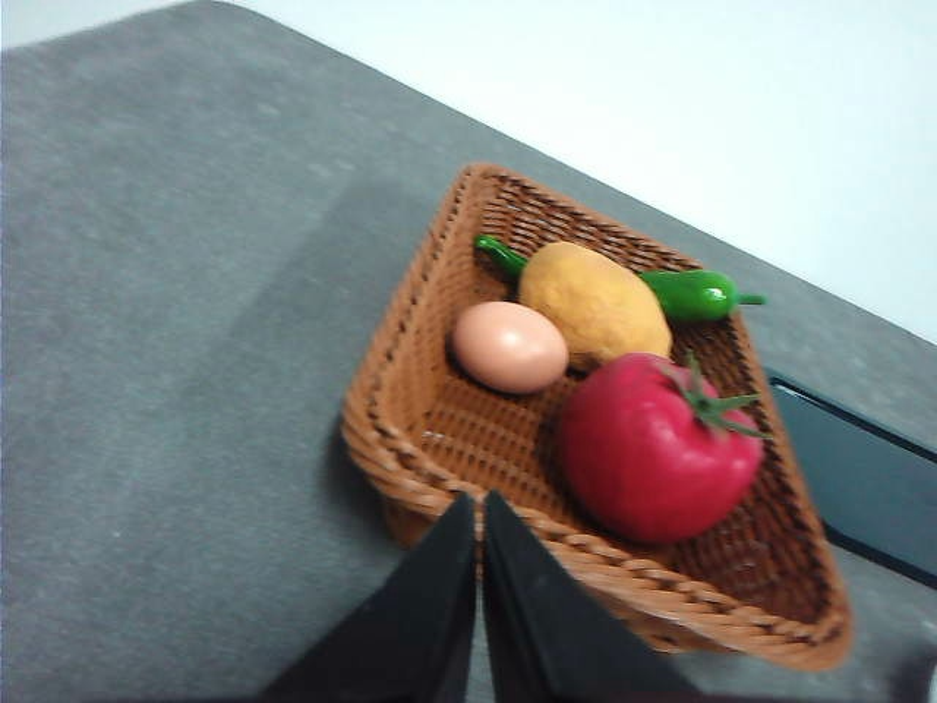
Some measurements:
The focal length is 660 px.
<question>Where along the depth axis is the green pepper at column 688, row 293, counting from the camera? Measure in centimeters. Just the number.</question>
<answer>39.8</answer>
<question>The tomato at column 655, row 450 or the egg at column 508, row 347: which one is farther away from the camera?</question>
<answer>egg</answer>
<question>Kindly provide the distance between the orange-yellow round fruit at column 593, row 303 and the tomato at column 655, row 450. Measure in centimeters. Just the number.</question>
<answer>11.1</answer>
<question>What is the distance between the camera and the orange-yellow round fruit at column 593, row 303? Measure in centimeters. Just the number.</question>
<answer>34.4</answer>
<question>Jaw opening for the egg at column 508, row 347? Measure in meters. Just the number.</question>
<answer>0.060</answer>
